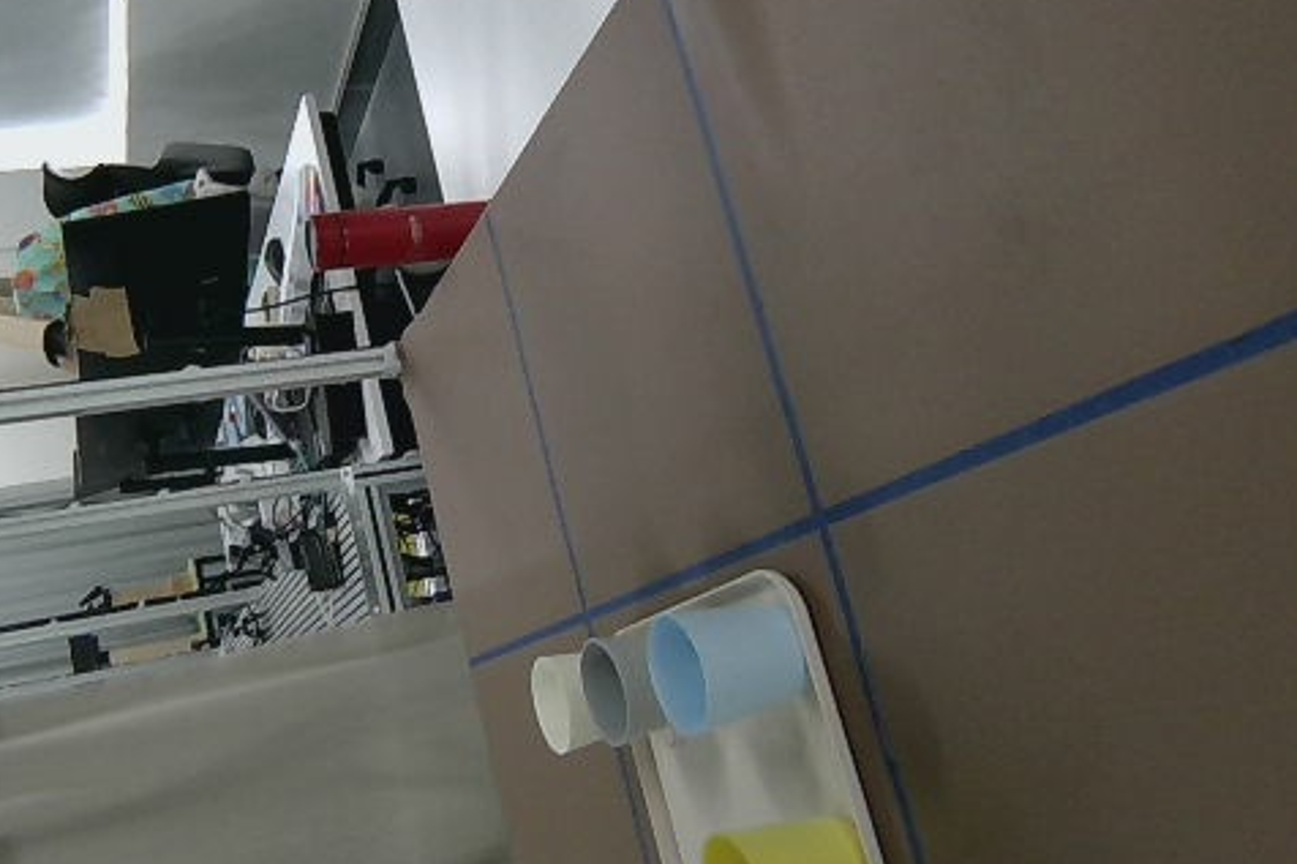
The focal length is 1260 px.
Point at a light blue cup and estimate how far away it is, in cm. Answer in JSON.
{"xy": [723, 663], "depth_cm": 74.4}
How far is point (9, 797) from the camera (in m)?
1.847
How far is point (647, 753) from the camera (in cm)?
103.5
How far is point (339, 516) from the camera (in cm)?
221.8
